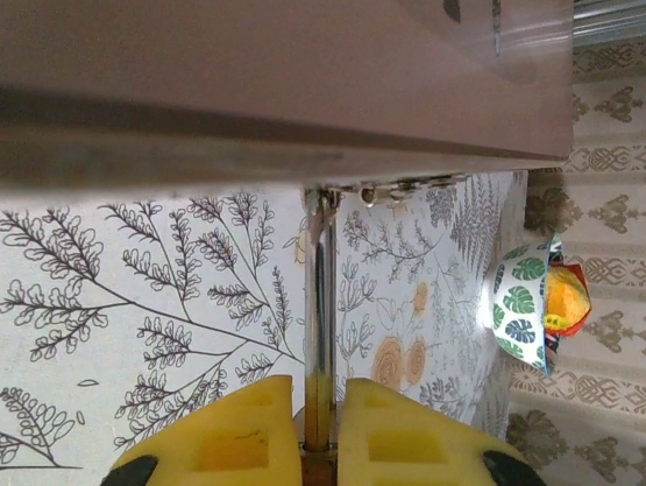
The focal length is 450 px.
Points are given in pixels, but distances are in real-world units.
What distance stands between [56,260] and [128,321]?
25mm

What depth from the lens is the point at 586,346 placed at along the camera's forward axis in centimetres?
54.7

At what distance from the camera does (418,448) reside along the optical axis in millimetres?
73

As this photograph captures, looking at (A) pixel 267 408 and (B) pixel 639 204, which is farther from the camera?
(B) pixel 639 204

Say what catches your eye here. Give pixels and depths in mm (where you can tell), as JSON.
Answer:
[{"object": "padlock", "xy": [320, 303], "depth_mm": 82}, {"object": "hasp", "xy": [402, 192]}]

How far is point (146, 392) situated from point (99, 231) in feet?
0.148

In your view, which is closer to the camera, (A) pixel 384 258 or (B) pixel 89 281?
(B) pixel 89 281

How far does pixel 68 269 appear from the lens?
102mm

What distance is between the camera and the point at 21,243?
0.093 m

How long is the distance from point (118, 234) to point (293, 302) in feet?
0.256

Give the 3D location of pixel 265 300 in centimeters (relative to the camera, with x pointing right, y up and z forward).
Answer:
(-2.0, -2.0, 16.0)

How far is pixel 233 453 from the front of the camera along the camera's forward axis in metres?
0.073

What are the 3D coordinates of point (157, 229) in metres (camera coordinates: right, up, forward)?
(-0.045, 0.004, 0.121)

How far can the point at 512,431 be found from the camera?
57.2 centimetres

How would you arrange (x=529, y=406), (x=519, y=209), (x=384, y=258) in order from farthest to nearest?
(x=529, y=406) → (x=519, y=209) → (x=384, y=258)

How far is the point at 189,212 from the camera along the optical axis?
0.130 metres

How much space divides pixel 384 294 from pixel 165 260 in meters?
0.141

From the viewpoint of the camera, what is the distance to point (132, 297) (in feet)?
0.380
